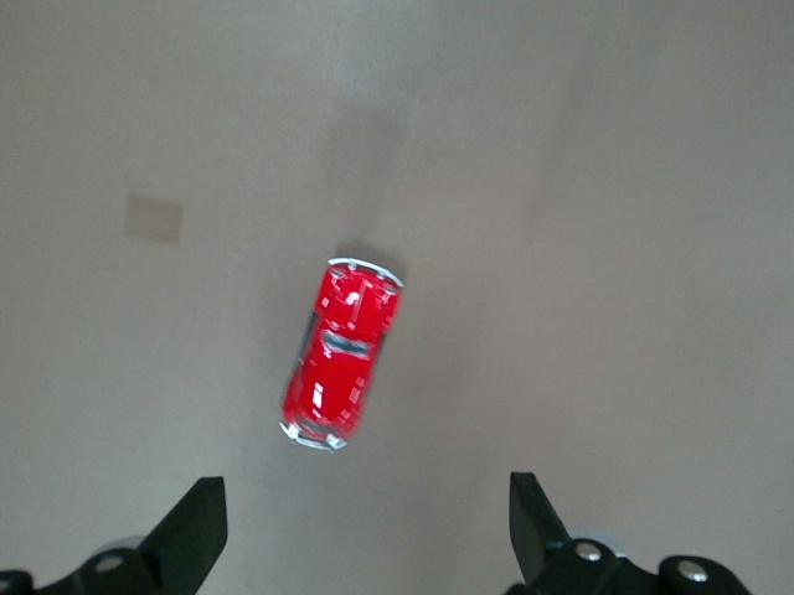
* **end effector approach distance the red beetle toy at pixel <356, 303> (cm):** 10.4
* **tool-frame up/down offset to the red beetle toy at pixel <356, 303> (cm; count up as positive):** 5.3
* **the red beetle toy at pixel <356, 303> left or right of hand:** left
